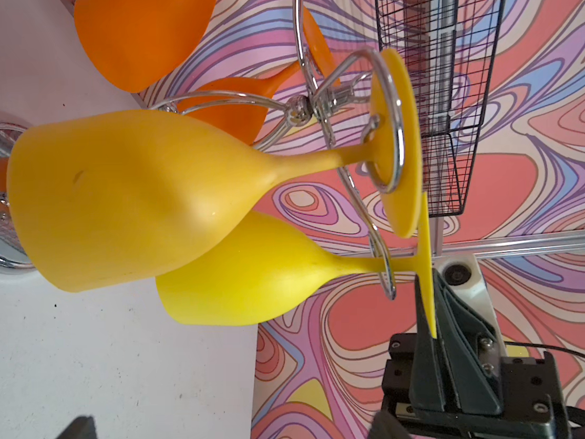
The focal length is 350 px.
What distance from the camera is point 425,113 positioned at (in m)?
0.609

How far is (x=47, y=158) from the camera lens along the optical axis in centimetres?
14.4

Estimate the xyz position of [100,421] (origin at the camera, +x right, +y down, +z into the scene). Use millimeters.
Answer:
(-239, 236, 392)

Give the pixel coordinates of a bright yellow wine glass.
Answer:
[243,277]

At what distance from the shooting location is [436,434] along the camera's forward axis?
0.248 m

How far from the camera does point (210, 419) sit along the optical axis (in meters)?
0.642

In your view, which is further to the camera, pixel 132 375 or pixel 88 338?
pixel 132 375

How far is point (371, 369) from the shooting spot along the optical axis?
34.31 inches

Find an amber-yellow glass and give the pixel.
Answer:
[127,194]

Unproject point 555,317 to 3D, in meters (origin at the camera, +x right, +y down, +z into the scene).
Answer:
(0.535, 0.194, 0.845)

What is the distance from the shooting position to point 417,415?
24.7 centimetres

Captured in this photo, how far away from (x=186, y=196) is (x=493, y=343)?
22.7 centimetres

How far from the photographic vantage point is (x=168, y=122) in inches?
6.12

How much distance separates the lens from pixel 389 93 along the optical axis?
143 mm

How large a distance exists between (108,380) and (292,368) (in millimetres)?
585

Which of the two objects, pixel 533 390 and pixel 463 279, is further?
pixel 463 279

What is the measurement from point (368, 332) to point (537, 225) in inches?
16.98

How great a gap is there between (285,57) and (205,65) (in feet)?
0.422

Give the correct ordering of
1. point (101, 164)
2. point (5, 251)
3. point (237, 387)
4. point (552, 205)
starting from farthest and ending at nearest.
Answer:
point (552, 205), point (237, 387), point (5, 251), point (101, 164)
